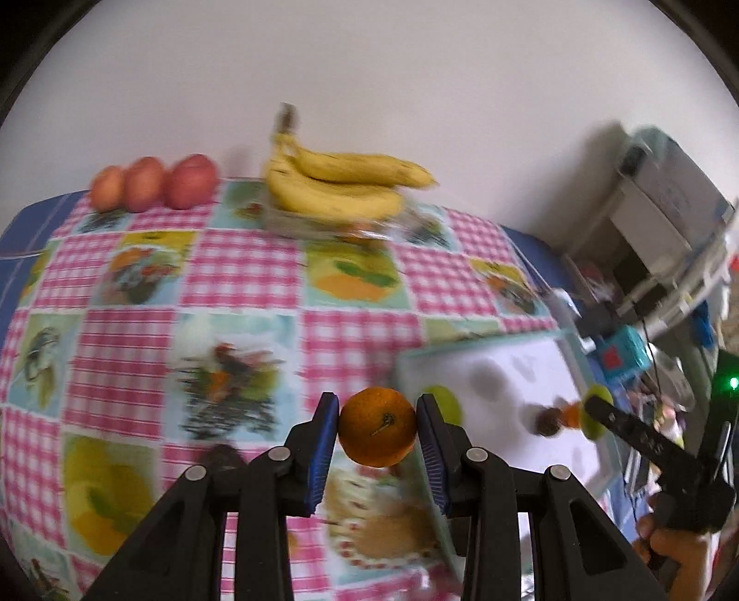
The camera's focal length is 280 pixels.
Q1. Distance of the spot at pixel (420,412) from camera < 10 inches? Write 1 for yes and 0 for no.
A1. 1

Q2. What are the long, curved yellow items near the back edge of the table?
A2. A bunch of bananas

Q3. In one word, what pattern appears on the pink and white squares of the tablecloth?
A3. Checked

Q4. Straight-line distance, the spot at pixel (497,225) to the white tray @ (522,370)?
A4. 12.7 inches

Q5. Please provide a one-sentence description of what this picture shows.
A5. A black two-fingered gripper holds an orange above a table with a colourful cloth, on which various fruits and a white tray are placed.

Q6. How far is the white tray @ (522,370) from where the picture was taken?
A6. 12.2 inches

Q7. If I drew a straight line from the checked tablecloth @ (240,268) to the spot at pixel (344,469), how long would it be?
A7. 8.5 inches

